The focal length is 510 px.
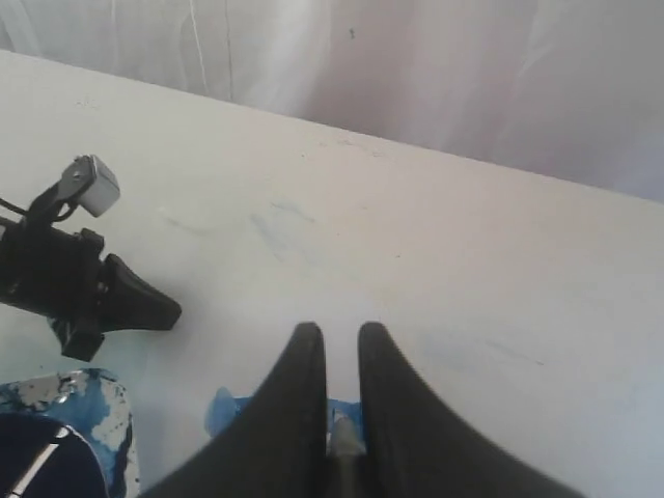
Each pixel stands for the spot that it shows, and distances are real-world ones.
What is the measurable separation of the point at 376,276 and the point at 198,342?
181 mm

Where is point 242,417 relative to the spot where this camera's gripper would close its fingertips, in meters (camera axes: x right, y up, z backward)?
(-0.015, 0.004, 0.039)

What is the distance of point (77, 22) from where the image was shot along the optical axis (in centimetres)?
83.4

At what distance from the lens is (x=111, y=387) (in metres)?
0.389

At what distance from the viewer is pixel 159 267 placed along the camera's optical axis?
50.8cm

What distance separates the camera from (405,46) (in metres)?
0.672

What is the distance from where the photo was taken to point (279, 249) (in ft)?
1.748

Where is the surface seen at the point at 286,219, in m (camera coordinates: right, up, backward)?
(-0.049, 0.008, -0.565)

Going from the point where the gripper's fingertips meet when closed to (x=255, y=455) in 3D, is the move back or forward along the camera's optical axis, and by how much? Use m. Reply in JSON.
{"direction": "back", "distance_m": 0.051}

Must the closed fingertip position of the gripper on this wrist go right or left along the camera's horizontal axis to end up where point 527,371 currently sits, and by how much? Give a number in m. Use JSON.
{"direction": "right", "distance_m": 0.169}

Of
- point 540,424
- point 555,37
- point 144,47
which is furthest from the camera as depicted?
point 144,47

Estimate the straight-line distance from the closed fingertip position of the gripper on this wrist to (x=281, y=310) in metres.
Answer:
0.364

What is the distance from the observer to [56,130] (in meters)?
0.664

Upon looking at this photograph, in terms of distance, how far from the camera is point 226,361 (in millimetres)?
438

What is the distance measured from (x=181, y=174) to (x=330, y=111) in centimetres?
26.7

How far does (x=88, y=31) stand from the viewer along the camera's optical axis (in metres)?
0.839

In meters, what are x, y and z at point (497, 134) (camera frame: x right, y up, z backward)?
(0.231, 0.129, -0.713)

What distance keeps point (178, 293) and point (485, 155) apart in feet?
1.566

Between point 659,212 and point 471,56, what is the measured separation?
0.949ft

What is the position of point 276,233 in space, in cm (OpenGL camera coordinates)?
(-5.9, -0.7, -54.9)

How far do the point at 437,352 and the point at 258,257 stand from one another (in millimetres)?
198

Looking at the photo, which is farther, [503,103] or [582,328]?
[503,103]

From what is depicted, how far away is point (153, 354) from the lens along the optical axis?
0.440 meters

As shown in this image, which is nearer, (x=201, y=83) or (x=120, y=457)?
(x=120, y=457)

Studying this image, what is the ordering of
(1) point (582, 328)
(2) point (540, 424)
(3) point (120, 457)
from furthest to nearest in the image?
(1) point (582, 328) → (2) point (540, 424) → (3) point (120, 457)

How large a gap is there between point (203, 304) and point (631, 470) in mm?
376
